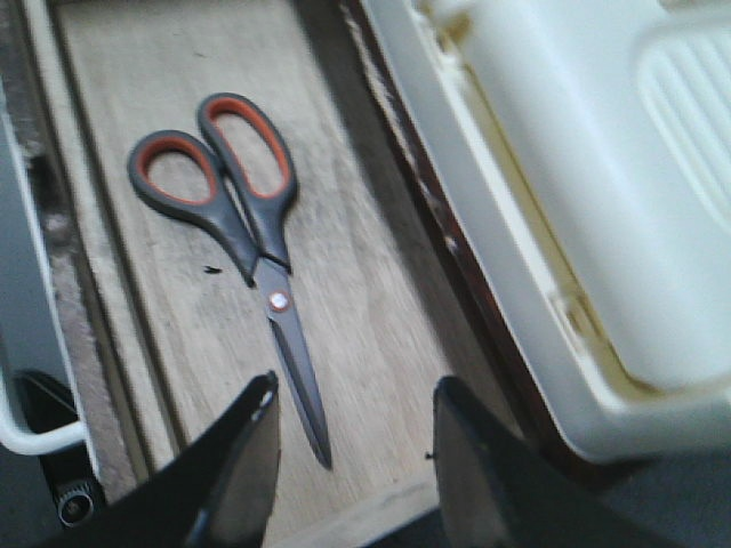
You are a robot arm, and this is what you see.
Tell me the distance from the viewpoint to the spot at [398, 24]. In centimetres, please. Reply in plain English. The spot at [398, 24] sits 21.9 cm from the camera.
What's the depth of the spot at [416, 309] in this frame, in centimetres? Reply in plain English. The distance from the camera to the spot at [416, 309] is 29.1 cm.
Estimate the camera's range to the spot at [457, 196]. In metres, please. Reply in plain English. Measured from the camera, the spot at [457, 196] is 0.210 m away.
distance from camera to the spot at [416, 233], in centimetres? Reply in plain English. From the viewpoint of this photo, the spot at [416, 233] is 30.8 cm away.
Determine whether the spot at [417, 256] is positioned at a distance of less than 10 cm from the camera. No
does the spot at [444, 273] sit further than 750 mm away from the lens No
